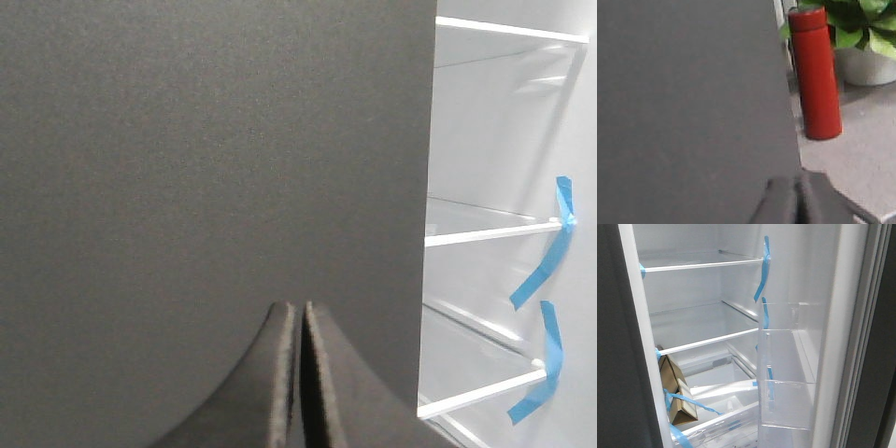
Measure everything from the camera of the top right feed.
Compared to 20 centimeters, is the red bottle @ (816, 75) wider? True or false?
False
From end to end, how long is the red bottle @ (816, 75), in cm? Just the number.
24.1
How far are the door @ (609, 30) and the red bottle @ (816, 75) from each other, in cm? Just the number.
57.8
